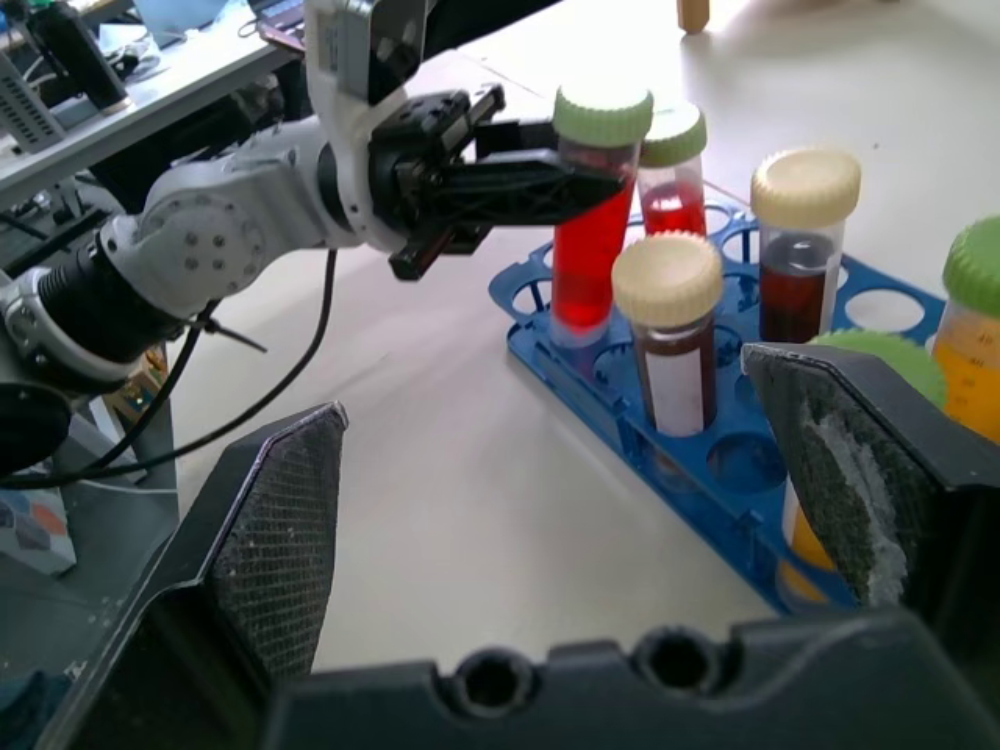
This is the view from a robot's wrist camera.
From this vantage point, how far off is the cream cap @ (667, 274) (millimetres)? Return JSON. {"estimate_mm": 192}
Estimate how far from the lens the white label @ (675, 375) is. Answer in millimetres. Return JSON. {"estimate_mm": 212}
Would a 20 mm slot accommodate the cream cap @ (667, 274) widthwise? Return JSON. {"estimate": false}
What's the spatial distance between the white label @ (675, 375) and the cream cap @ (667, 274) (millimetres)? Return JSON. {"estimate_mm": 38}
